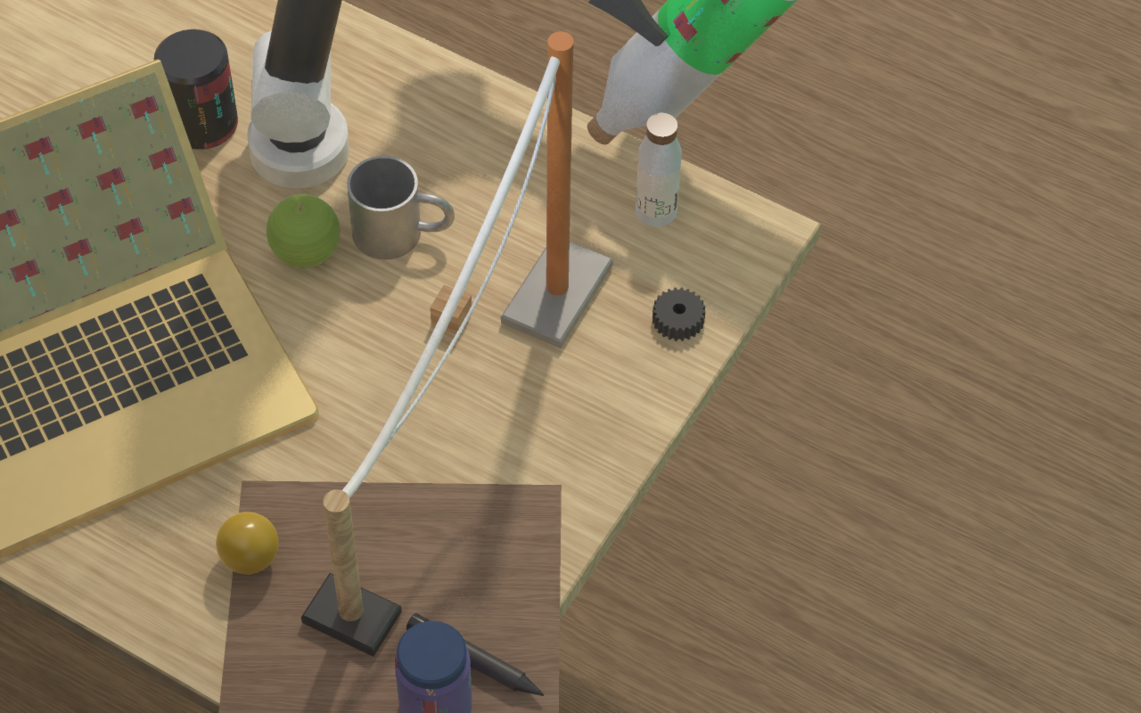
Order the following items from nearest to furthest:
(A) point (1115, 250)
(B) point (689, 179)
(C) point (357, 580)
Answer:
1. (C) point (357, 580)
2. (B) point (689, 179)
3. (A) point (1115, 250)

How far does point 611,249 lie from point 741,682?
657 mm

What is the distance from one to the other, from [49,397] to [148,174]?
23.8cm

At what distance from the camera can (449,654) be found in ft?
6.619

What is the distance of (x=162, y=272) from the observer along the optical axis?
2358 mm

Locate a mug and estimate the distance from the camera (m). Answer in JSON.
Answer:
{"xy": [389, 208], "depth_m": 2.324}

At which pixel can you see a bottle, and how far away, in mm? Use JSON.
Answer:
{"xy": [659, 172], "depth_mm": 2343}

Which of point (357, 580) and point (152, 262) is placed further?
point (152, 262)

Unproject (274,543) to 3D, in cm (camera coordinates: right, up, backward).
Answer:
(-26.8, -16.9, -215.9)

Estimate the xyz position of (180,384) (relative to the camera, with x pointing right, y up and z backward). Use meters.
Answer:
(-0.375, -0.027, -2.286)

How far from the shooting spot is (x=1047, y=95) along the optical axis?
10.897ft

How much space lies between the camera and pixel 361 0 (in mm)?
3406

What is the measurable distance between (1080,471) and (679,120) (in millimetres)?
746

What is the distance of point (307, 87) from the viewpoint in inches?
91.82

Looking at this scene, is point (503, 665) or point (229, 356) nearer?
point (503, 665)

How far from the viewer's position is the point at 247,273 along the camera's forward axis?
2.376 m

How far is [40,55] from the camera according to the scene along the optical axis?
8.315 ft

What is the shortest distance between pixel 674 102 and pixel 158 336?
0.555 meters

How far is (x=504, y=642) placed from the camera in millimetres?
2147
